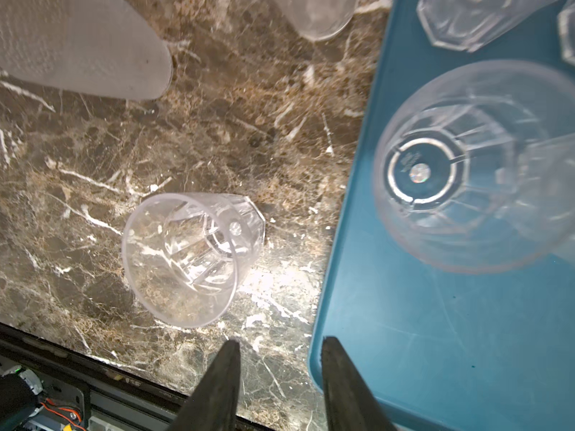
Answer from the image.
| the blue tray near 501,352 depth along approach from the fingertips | 6.8 cm |
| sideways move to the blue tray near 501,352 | right by 17.9 cm |
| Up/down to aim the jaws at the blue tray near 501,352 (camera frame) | down |
